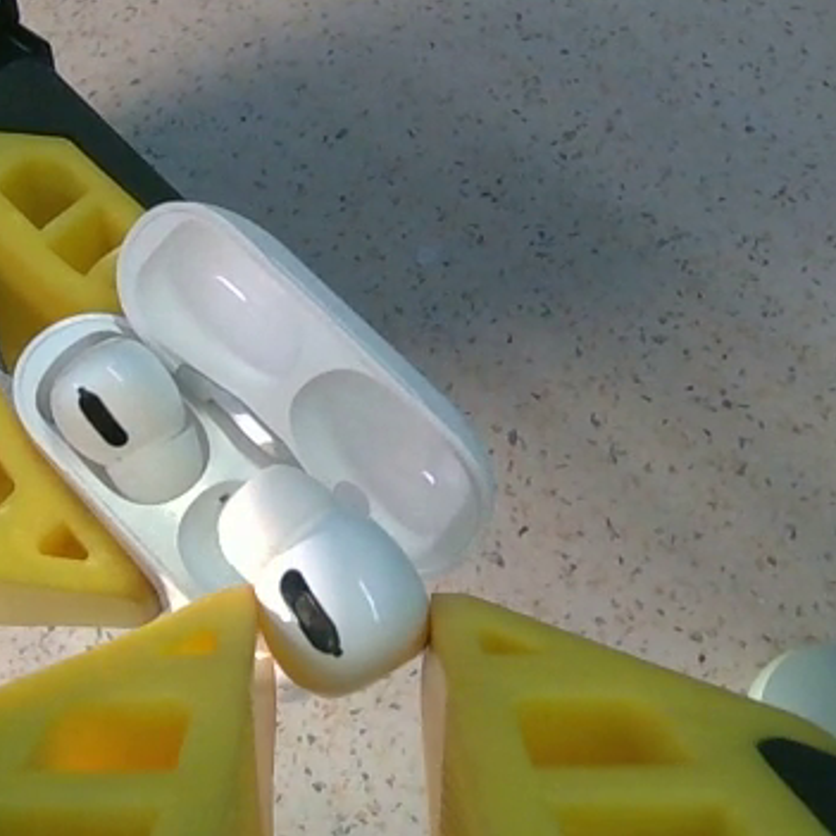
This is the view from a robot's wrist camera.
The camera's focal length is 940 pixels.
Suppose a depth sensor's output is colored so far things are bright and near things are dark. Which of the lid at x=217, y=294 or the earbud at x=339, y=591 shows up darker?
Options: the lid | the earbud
the earbud
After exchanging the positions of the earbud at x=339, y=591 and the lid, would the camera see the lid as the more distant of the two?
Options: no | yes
no
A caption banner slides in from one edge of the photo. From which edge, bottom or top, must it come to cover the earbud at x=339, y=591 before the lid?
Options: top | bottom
bottom
